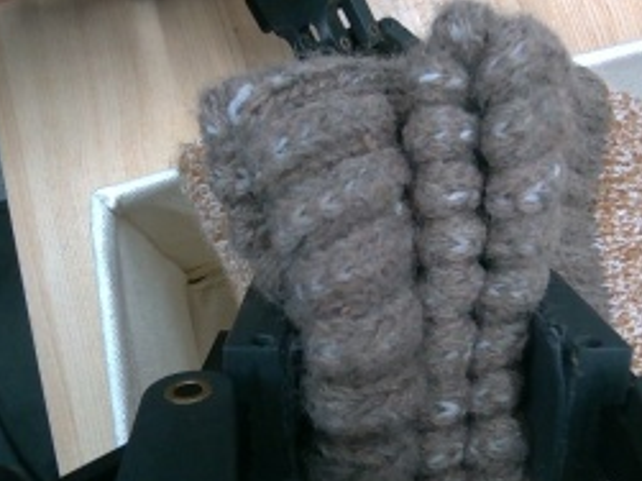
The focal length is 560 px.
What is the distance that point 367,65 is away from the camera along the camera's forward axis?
8.5 cm

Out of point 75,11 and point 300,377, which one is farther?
point 75,11

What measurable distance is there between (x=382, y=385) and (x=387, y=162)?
0.103 ft

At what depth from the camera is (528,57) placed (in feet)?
0.259

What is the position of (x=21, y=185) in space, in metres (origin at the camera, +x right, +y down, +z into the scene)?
(-0.130, -0.024, 0.250)

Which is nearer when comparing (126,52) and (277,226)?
(277,226)

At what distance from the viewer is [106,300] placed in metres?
0.136

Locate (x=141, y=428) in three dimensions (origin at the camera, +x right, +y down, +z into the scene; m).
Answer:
(-0.020, 0.021, 0.063)

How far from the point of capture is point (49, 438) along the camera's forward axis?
28.7cm

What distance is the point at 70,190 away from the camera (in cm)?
24.9

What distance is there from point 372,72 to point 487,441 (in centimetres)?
5.8

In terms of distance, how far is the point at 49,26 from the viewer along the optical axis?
0.268 metres

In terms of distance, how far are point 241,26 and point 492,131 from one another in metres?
0.217

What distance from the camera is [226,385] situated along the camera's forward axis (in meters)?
0.072

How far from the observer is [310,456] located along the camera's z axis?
0.256 ft

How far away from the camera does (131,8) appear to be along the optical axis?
10.68 inches

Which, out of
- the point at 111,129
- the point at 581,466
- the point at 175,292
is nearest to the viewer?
the point at 581,466

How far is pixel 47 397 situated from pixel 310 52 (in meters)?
0.173

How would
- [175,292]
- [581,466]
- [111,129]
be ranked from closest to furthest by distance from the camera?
1. [581,466]
2. [175,292]
3. [111,129]

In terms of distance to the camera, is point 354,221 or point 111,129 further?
point 111,129

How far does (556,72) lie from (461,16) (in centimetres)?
1.7

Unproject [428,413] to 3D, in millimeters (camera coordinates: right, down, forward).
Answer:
(16, 25, 79)

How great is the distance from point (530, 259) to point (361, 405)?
33 mm
